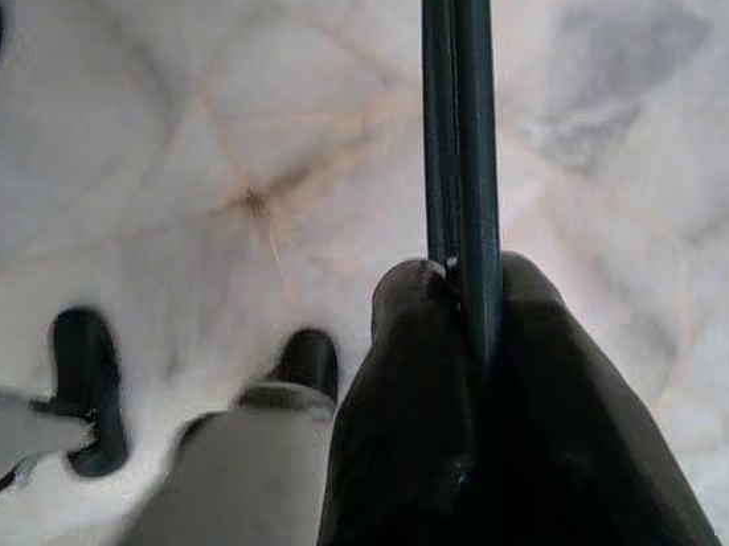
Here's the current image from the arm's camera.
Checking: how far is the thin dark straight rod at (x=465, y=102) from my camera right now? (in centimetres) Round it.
approx. 7 centimeters

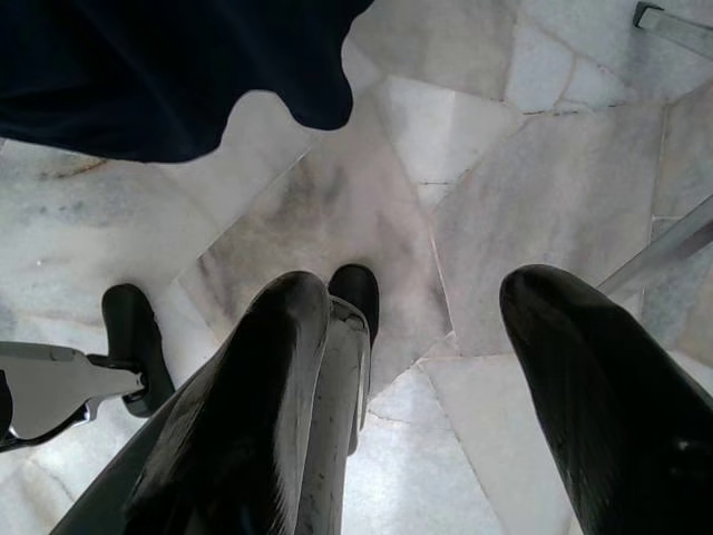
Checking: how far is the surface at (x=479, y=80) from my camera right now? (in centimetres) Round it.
approx. 61 centimeters

